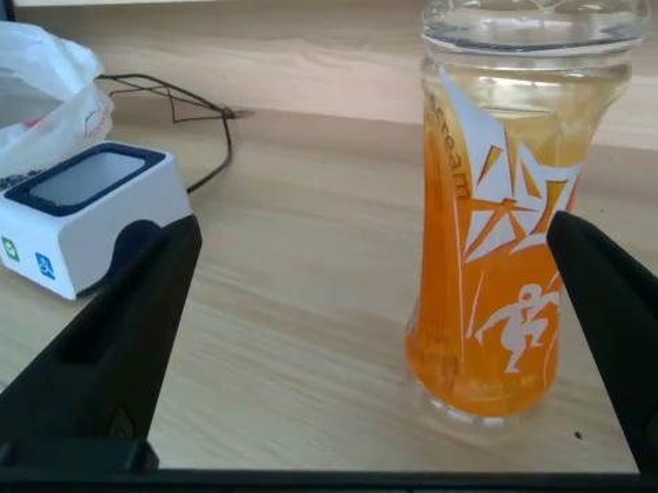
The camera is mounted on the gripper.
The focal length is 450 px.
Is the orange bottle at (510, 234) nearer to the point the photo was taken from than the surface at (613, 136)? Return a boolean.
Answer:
true
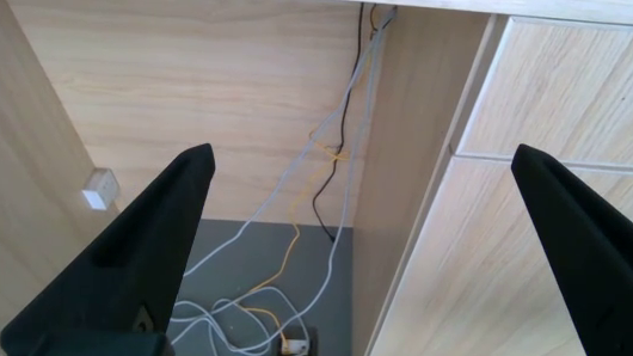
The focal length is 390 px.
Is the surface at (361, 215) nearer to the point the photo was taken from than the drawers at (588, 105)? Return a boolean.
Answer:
false
